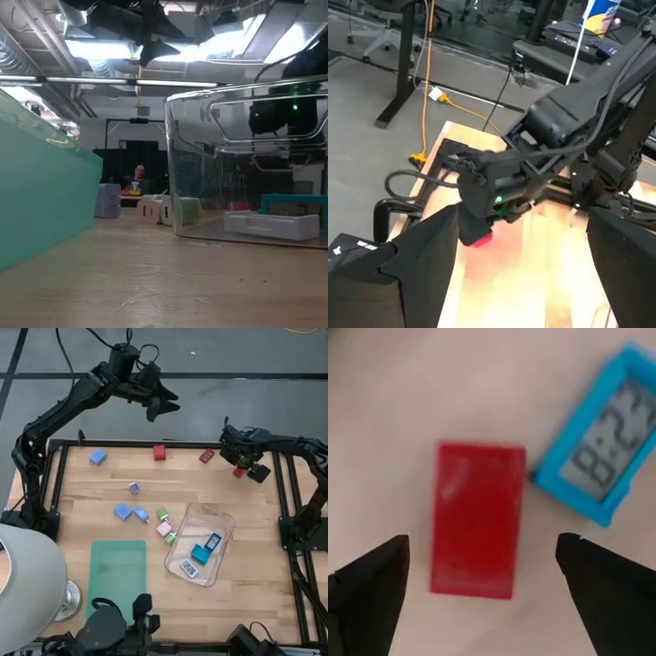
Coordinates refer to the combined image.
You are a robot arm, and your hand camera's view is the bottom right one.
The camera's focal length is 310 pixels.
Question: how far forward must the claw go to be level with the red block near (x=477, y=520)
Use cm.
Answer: 1.4 cm

